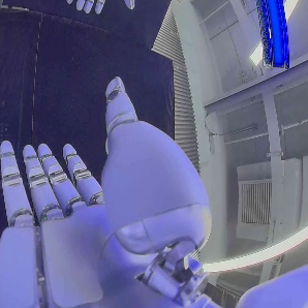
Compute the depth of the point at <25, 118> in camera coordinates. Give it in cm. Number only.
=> 45.9
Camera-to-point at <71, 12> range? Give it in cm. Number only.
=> 55.4
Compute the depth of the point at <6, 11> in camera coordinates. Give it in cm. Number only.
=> 28.1
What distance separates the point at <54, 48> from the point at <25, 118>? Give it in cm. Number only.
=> 35.8
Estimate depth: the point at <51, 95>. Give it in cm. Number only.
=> 53.7
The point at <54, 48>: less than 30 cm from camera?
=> no
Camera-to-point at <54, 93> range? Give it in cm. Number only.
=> 54.4
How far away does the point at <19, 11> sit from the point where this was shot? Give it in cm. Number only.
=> 34.3
